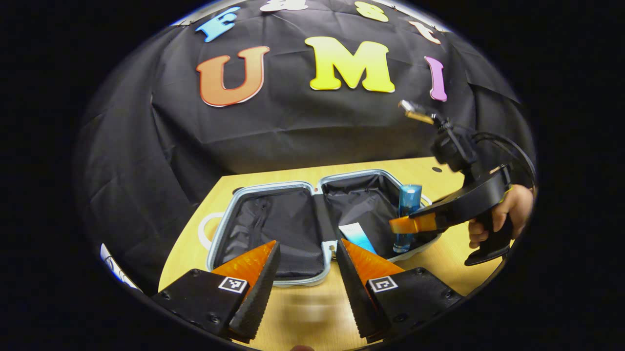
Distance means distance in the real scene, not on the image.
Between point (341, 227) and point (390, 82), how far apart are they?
629mm

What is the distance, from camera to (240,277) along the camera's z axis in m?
0.072

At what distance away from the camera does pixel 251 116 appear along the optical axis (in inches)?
19.39

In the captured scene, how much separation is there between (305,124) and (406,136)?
45.6 cm

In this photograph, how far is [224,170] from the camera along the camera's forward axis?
23.56 inches

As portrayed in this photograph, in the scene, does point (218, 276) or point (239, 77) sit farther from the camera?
point (239, 77)

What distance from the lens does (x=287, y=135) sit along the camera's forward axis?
0.548 metres

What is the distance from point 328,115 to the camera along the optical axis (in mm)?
521

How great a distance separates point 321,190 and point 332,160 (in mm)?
276

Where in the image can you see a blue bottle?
[409,200]

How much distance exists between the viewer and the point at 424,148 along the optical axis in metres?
0.624

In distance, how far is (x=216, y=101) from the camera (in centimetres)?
43.6

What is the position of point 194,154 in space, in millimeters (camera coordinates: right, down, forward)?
(-510, -111, 525)

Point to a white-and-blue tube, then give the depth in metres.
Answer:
(359, 239), 0.297 metres

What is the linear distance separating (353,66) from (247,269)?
2.184 ft

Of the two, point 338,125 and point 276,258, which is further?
point 338,125

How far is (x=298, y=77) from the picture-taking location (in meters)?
0.438

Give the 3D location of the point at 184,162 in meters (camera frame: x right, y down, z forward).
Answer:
(-0.569, -0.077, 0.517)

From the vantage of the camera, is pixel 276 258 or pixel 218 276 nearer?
pixel 218 276

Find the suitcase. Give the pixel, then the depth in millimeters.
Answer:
(266, 187), 411 millimeters
